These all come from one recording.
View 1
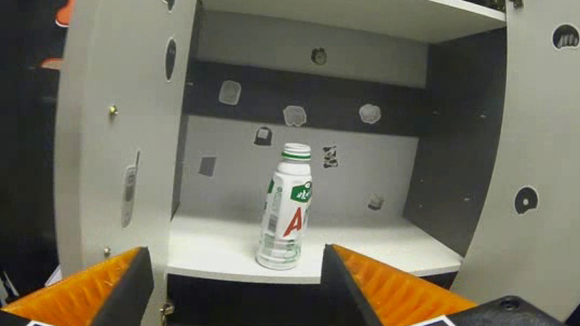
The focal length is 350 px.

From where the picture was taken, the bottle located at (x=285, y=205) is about 43.4 cm away.
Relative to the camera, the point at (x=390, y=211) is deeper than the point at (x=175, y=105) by 42.0 cm.
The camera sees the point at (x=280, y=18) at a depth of 60.2 cm.
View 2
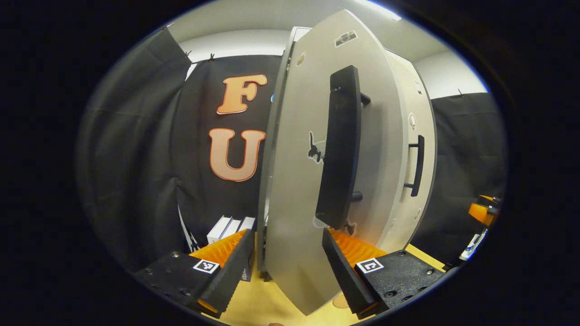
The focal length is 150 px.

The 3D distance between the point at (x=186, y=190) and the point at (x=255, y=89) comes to 71.1 cm.
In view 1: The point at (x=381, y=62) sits 66.0 cm from the camera.
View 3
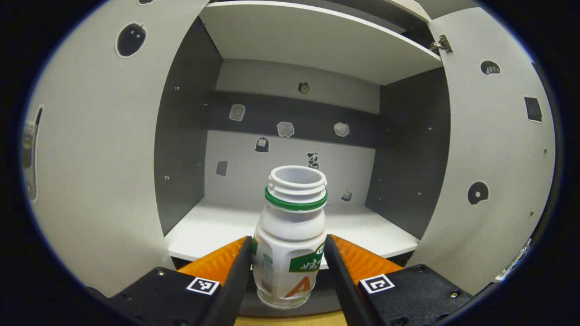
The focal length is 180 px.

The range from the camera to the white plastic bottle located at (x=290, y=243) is 9.4 cm.
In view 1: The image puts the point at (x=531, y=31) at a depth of 36.9 cm.
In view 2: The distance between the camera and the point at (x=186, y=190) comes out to 62.1 cm.
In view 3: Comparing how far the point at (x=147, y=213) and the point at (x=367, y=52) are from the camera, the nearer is the point at (x=147, y=213).
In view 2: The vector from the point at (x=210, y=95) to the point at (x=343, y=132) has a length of 83.8 cm.
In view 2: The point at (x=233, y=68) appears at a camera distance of 64.9 cm.
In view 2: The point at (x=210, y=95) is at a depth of 64.1 cm.
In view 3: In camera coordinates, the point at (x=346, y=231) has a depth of 34.6 cm.
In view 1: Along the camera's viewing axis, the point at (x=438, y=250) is 56.7 cm out.
